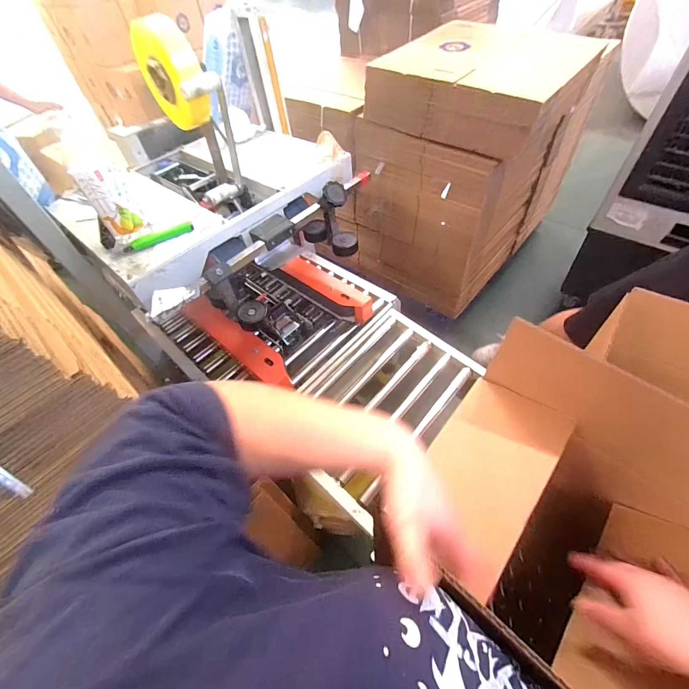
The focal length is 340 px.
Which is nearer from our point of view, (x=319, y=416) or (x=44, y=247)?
(x=319, y=416)

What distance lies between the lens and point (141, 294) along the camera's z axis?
2.246 ft

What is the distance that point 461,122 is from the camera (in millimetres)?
1019

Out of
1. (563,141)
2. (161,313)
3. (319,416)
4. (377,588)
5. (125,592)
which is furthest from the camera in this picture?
(563,141)

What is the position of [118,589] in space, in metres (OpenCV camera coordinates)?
(-0.100, 0.108, 0.148)

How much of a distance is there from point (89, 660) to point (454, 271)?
4.705 ft

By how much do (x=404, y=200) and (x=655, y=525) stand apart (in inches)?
49.06

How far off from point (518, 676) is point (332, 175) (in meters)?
1.003

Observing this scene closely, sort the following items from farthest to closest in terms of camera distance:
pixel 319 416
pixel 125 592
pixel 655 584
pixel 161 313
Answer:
pixel 161 313
pixel 655 584
pixel 319 416
pixel 125 592

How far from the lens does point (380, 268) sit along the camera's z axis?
1.673m

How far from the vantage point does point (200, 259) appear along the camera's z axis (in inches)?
29.82

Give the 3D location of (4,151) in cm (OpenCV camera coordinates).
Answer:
(-76.8, -43.6, 75.6)

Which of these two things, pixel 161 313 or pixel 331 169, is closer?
pixel 161 313

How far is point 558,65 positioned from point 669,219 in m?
0.662

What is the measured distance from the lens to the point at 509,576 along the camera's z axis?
725 mm

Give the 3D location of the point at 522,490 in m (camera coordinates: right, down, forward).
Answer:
(0.204, 0.168, 0.385)

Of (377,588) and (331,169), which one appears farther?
(331,169)

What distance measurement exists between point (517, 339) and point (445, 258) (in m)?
1.031

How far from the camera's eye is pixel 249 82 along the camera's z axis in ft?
3.440

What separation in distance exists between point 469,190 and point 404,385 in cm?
70.8

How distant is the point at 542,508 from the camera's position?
737mm

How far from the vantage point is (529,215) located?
1.648 metres

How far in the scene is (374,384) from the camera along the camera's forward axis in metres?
1.472
